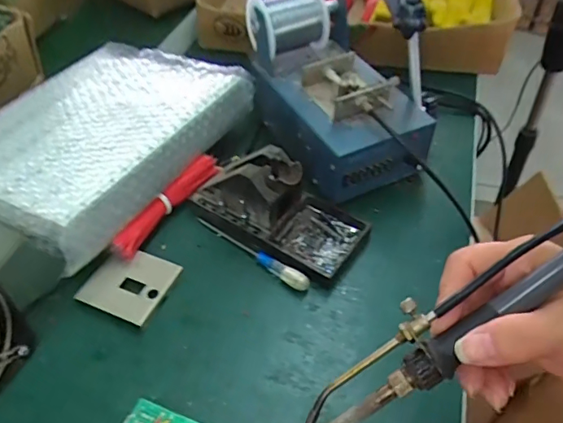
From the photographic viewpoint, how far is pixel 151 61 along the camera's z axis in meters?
0.573

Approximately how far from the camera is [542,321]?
0.227 metres

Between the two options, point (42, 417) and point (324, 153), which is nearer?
point (42, 417)

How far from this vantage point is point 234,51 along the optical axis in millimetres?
684

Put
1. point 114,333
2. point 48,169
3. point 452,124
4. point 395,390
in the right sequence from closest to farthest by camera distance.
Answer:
point 395,390, point 114,333, point 48,169, point 452,124

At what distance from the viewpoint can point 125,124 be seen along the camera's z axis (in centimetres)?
47.6

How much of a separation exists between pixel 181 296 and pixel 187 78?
0.243m

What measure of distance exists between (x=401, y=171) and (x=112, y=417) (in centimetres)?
33.8

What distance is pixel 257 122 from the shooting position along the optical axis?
592 millimetres

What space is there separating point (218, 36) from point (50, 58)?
0.284m

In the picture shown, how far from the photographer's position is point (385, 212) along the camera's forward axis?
488mm

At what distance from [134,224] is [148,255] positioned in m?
0.032

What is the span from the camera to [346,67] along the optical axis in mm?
540

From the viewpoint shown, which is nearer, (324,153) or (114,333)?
(114,333)

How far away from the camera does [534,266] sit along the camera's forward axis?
0.245 meters

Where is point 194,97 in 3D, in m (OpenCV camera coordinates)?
(-0.087, -0.115, 0.495)

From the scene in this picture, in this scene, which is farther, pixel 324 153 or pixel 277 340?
pixel 324 153

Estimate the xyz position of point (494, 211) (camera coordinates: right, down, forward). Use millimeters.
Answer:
(495, 1, 1150)

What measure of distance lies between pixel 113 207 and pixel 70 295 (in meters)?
0.084

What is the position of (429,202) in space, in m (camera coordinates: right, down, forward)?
(0.145, -0.009, 0.481)

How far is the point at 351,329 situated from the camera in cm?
39.6

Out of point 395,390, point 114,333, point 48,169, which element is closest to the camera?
point 395,390

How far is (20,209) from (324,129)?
10.66 inches
